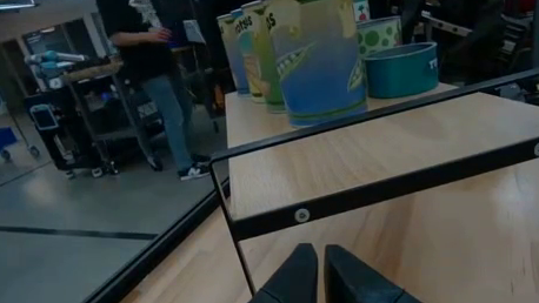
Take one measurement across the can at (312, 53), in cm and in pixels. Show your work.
Real span ≈ 6.2 cm
Opposite edges: (276, 62), (356, 44)
Span in pixels = √((356 − 276)² + (62 − 44)²) = 82 px
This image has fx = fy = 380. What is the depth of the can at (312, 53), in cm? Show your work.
Distance = focal length × real span / span in pixels = 380 × 6.2 / 82 = 28.7 cm
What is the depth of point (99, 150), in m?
3.846
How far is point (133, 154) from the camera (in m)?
4.096
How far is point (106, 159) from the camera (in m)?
3.870
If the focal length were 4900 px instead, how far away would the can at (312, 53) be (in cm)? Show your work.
Distance = focal length × real span / span in pixels = 4900 × 6.2 / 82 = 370.5 cm
